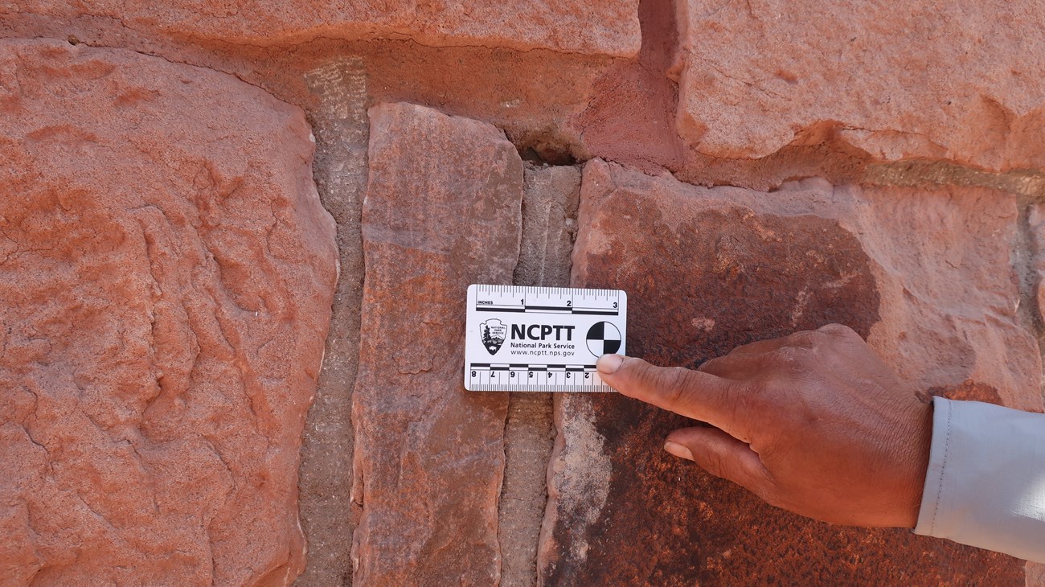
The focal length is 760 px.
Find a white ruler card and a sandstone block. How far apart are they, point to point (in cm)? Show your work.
White ruler card: pixel (542, 338), depth ~ 40.9 cm
Sandstone block: pixel (424, 350), depth ~ 40.3 cm
Difference across the image ~ 6.3 cm
Depth difference = 40.9 - 40.3 = 0.6 cm
Distance = sqrt(difference across the image**2 + depth difference**2) = sqrt(6.3**2 + 0.6**2) = 6.3 cm
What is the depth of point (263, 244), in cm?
39.0
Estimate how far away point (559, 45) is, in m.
0.421
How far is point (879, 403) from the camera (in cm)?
38.4
